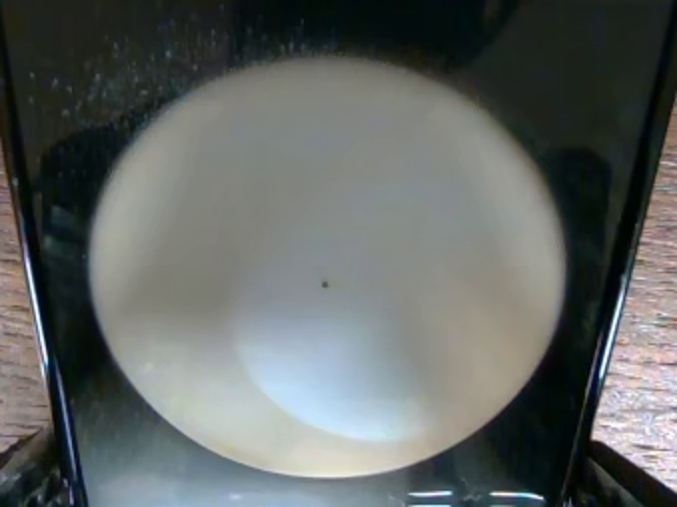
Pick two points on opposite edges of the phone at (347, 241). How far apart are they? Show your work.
Physical span ≈ 7.3 cm
Edges: (22, 241), (636, 241)
Span in the image = 636 - 22 = 614 px
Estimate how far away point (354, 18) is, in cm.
6.5
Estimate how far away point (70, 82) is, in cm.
6.8
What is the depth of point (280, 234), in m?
0.074
